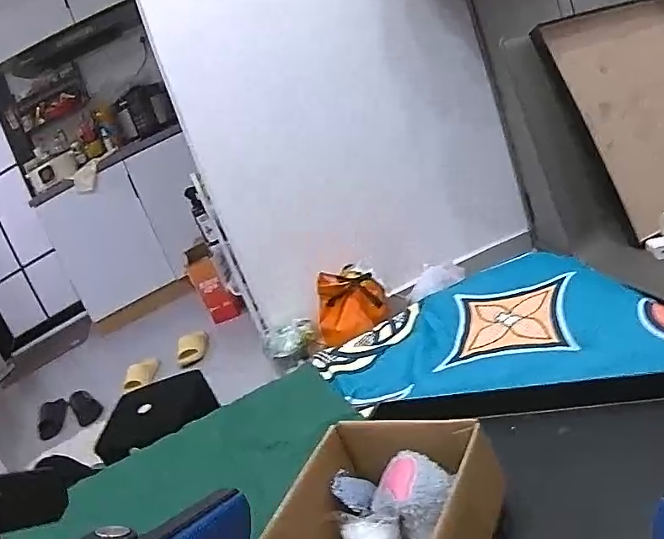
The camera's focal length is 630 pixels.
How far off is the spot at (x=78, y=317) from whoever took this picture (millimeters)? 3325 mm
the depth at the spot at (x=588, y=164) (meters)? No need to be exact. 0.97 m
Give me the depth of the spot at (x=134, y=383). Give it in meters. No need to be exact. 2.17 m
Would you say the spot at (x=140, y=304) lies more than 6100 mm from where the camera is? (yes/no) no
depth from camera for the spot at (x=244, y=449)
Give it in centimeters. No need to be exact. 80 cm
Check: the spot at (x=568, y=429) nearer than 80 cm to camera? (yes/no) yes
